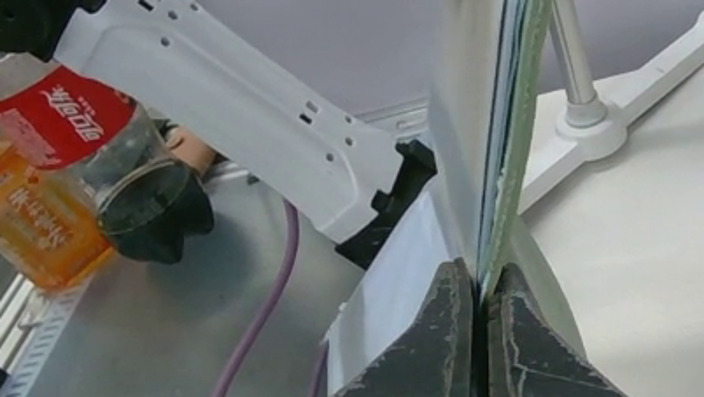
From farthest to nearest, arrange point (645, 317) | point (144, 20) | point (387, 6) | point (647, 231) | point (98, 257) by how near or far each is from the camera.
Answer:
point (98, 257) → point (387, 6) → point (647, 231) → point (645, 317) → point (144, 20)

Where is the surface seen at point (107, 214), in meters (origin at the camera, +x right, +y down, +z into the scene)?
(-0.231, 0.015, 0.790)

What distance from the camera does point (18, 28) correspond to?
413 mm

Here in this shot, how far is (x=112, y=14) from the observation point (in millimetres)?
418

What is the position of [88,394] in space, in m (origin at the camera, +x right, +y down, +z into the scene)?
(-0.225, 0.172, 0.715)

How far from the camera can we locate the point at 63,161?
2.307 ft

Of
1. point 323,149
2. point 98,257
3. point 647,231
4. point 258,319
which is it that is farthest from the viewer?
point 98,257

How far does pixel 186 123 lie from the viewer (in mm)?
453

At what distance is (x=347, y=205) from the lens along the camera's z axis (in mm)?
463

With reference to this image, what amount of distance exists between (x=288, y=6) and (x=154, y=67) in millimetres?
375

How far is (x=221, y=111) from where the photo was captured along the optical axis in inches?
17.50

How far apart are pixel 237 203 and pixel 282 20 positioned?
19.8 centimetres

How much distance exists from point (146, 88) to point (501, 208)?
34.8 centimetres

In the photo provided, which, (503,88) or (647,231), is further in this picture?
(647,231)

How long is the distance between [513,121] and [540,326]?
0.035 m

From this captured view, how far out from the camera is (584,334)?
512 millimetres

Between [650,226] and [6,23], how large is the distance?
0.433 meters

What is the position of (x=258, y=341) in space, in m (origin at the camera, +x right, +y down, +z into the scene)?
(-0.075, 0.121, 0.662)

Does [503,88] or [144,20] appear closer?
[503,88]

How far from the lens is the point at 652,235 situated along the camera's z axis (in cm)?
54.3

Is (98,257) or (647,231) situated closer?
(647,231)

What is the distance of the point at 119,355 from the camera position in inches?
28.98

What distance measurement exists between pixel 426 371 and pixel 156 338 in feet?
2.203
